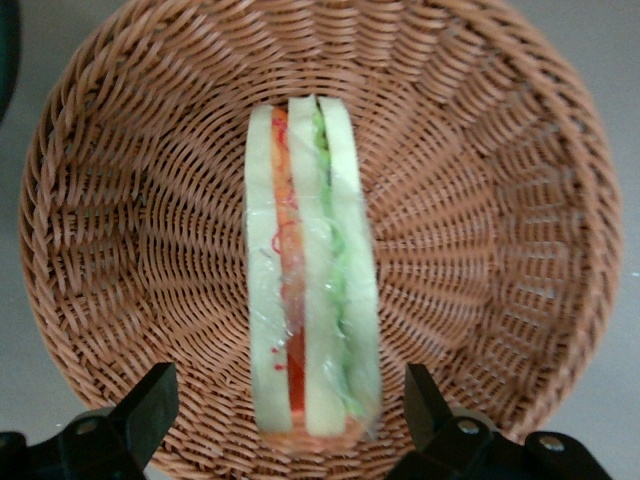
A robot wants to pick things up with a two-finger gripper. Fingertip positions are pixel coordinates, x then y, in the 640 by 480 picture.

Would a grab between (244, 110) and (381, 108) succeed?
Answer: No

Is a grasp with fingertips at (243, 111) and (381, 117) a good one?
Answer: No

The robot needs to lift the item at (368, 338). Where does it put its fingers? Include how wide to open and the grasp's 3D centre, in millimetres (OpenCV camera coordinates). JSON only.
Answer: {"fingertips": [[233, 269], [396, 260]], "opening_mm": 76, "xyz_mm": [-4, 9, 180]}

